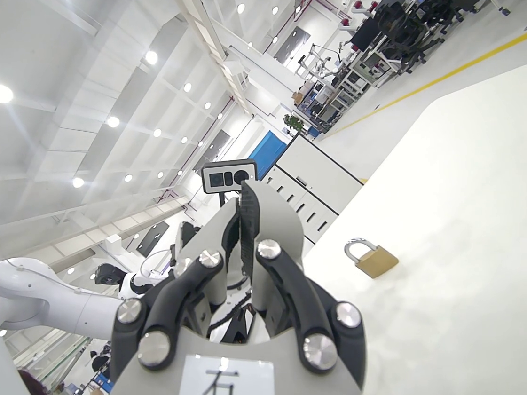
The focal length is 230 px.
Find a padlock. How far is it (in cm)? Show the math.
Location: (378, 261)
Endpoints: (360, 269), (377, 246)
Apparent size = √((377 - 360)² + (269 - 246)²) = 29 px
Real size ≈ 3.8 cm
Distance = focal length · real size / apparent size = 230 · 3.8 / 29 = 30.1 cm
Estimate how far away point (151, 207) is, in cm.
623.2
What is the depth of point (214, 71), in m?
5.20
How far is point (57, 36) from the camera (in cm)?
232.8
